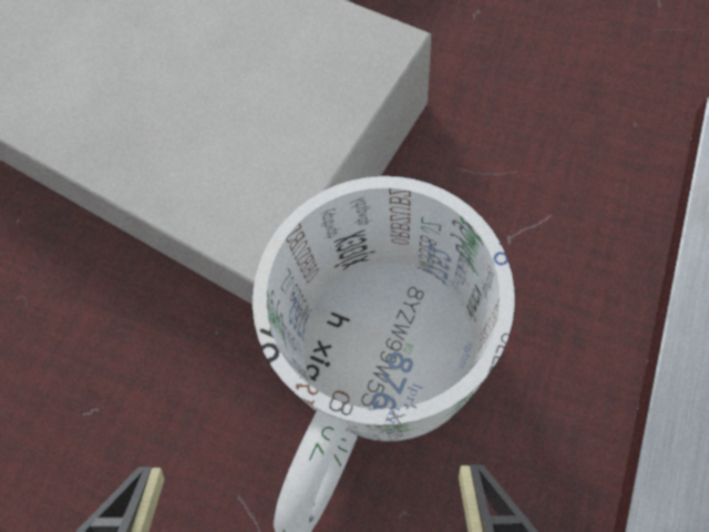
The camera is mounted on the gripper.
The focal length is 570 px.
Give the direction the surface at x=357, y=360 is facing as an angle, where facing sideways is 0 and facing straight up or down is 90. 90°.
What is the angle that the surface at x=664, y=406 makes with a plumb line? 90°.
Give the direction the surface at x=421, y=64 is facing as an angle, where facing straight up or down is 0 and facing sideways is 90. 90°.
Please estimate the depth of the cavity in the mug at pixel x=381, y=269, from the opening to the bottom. 6cm.
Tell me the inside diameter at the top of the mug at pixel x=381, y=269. 7cm.
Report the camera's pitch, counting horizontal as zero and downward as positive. 68°.
